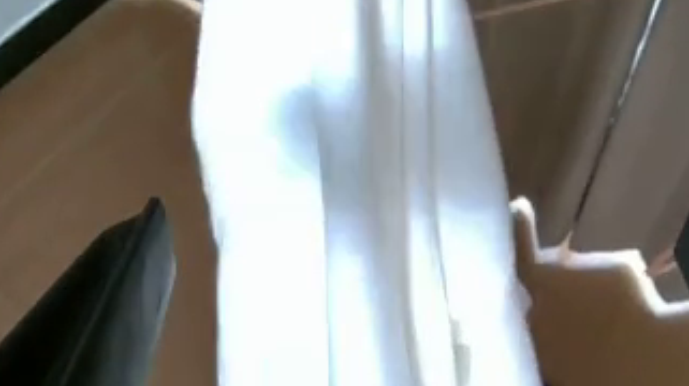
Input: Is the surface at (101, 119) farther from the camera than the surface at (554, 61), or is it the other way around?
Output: surface at (101, 119)
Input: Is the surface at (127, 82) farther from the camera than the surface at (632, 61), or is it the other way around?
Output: surface at (127, 82)
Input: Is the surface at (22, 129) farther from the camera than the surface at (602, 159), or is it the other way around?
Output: surface at (22, 129)
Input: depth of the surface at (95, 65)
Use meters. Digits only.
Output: 1.84
